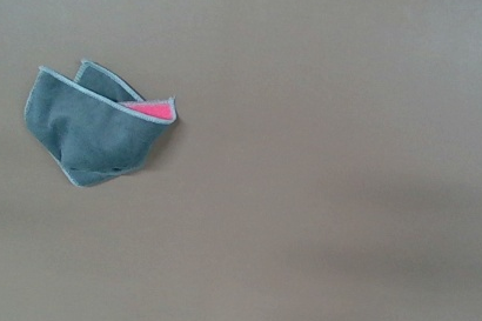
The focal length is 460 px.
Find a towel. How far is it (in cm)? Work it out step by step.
Location: (92, 122)
Edge pixels: (29, 97), (147, 152)
Size in the image = sqrt((147 - 29)**2 + (152 - 97)**2) = 130 px
Actual size ~ 16.0 cm
Depth = focal length * actual size / size in the image = 460 * 16.0 / 130 = 56.6 cm
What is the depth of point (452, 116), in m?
0.573
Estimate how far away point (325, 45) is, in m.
0.540
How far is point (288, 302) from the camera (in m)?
0.656
